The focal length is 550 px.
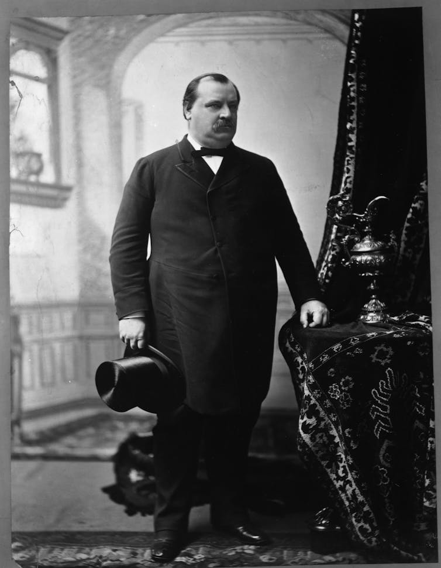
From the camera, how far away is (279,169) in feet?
6.15

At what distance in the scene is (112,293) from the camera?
1858mm

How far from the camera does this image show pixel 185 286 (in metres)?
1.83

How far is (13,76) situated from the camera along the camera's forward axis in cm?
190

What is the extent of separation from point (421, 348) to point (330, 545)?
0.70m

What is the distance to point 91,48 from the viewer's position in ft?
6.23

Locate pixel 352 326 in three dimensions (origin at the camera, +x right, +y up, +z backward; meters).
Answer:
(0.42, -0.14, -1.77)

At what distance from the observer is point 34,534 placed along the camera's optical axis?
1.84m

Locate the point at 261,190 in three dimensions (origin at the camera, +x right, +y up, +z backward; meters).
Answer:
(0.14, 0.32, -1.87)

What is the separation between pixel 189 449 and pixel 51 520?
0.52m

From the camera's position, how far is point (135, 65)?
1.88 metres

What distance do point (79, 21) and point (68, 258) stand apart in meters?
0.82

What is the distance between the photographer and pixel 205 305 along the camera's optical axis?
1816 millimetres

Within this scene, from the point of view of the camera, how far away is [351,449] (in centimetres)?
167

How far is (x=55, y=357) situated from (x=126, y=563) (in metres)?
0.71

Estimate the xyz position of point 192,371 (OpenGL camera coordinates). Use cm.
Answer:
(-9, -29, -181)

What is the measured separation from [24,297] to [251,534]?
109cm

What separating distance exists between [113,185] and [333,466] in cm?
115
